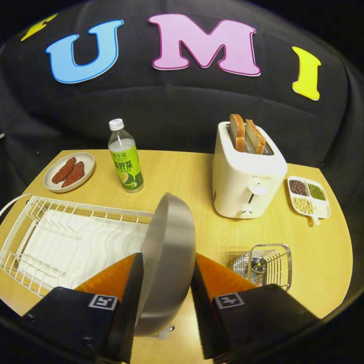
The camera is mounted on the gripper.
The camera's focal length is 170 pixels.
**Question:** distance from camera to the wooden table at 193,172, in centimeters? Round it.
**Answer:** 48 centimeters

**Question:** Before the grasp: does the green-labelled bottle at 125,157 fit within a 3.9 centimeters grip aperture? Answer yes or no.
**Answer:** no

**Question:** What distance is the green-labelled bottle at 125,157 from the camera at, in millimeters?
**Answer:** 336 millimeters

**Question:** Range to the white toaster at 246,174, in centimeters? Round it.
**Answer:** 25 centimeters

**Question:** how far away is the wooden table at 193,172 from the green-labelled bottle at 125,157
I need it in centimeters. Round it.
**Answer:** 22 centimeters

